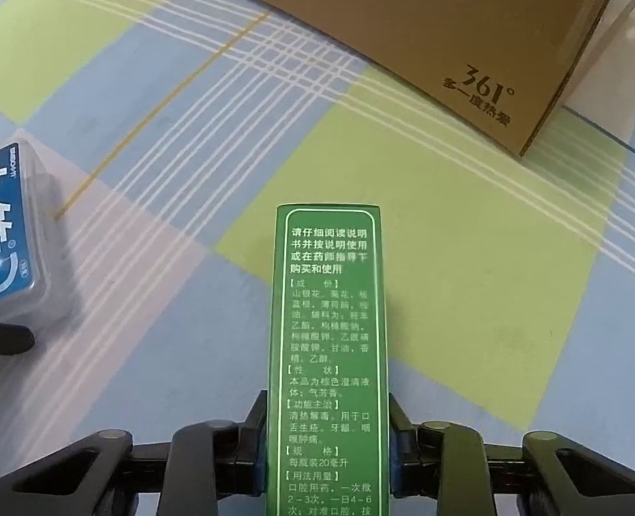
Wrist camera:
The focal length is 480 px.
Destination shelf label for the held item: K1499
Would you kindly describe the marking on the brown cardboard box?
It has dark printing that reads 361° with Chinese characters below it.
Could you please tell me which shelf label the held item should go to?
K1499
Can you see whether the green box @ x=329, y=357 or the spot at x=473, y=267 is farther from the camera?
That's the spot at x=473, y=267.
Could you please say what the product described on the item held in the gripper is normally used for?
It is a medicine used in the mouth for problems such as mouth ulcers and swollen, sore gums or throat.
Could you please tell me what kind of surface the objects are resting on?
A checked, striped cloth
